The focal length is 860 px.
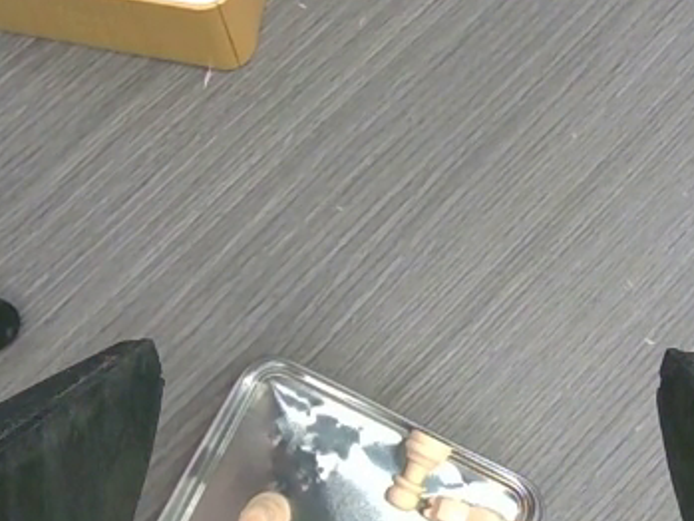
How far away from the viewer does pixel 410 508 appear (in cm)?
29.8

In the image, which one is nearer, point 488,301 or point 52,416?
point 52,416

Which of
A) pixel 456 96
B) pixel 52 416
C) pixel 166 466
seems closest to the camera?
pixel 52 416

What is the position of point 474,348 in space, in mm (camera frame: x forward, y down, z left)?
(320, 33, -48)

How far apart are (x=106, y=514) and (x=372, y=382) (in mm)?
196

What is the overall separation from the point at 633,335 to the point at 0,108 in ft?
0.849

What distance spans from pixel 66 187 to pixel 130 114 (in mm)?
37

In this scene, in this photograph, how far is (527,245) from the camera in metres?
0.327

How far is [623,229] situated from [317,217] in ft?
0.390

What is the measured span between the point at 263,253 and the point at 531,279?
4.04 inches

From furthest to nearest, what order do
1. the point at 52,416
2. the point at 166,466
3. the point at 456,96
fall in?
the point at 456,96 → the point at 166,466 → the point at 52,416

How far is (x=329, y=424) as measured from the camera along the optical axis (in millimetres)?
314

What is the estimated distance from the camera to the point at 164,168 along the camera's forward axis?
1.108ft

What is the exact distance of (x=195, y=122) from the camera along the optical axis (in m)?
0.341

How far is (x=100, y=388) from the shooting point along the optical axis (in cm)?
12.6

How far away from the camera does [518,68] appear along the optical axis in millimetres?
342

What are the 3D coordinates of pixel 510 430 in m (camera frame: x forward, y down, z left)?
(0.314, 0.063, -0.061)

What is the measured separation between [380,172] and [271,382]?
0.090 m

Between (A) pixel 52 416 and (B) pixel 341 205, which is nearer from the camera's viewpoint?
(A) pixel 52 416

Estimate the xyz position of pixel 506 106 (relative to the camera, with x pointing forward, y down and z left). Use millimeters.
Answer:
(339, -61, -64)

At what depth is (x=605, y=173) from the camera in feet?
1.090

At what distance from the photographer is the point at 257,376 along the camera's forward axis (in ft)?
1.044

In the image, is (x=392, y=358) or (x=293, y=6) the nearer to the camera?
(x=392, y=358)
